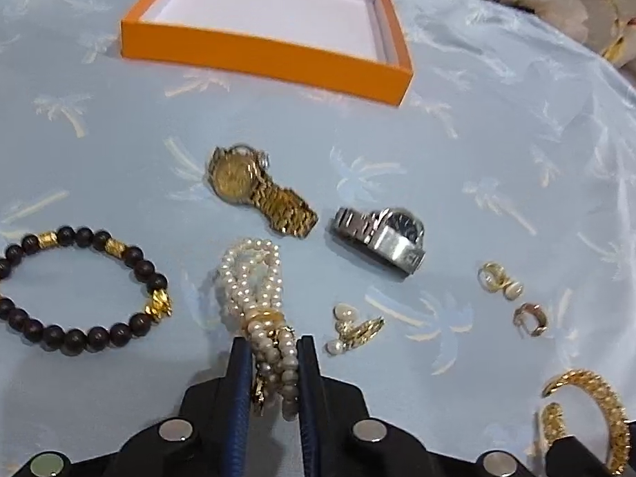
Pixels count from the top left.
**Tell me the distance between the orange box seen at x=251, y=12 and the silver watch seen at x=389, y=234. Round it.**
Around 27 cm, point to point.

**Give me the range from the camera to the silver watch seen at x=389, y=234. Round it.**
That's 17 cm.

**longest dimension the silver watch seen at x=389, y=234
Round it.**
close to 4 cm

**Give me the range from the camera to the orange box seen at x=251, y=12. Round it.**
Its depth is about 34 cm.

